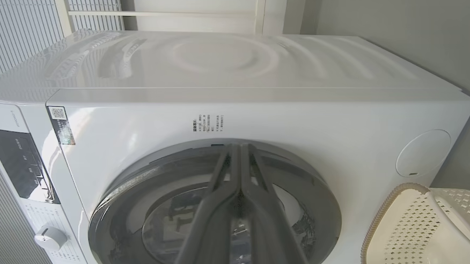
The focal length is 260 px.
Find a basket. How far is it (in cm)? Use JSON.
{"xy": [451, 251], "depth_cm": 49.4}
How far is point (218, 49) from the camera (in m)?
0.612
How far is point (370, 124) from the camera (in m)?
0.424
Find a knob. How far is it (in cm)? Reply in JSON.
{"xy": [51, 237], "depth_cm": 50.1}
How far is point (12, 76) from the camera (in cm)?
43.8
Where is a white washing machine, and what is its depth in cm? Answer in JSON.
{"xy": [110, 119], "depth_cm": 38.0}
